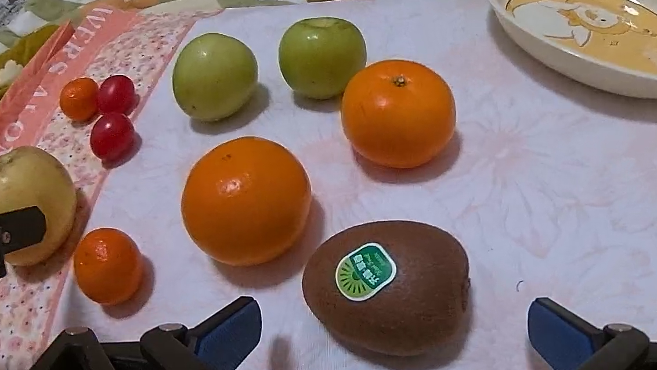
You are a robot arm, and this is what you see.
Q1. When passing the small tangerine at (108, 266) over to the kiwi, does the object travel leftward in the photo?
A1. no

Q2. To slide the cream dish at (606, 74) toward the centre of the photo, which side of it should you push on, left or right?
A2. right

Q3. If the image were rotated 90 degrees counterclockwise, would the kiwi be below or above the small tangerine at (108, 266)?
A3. above

